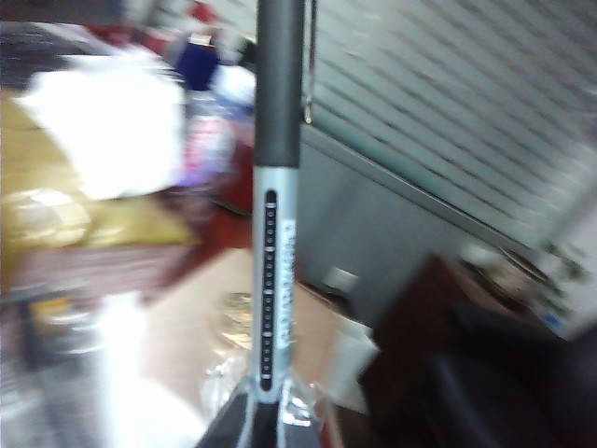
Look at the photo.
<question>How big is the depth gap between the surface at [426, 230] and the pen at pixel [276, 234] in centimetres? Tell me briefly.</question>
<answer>Estimated 146.1 centimeters.</answer>
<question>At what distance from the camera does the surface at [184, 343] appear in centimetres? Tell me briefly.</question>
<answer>About 18.5 centimeters from the camera.</answer>
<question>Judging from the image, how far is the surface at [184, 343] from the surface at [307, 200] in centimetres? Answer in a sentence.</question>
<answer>That's roughly 126.6 centimeters.</answer>
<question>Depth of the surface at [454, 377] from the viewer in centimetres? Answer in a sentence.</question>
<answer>I'd say 102.3 centimeters.</answer>
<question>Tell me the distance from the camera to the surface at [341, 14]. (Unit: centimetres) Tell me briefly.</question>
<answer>About 121.6 centimeters.</answer>
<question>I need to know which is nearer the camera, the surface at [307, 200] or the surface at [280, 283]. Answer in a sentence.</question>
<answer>The surface at [280, 283] is in front.</answer>
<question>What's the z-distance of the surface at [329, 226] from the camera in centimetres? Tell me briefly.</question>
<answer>Roughly 149.8 centimeters.</answer>
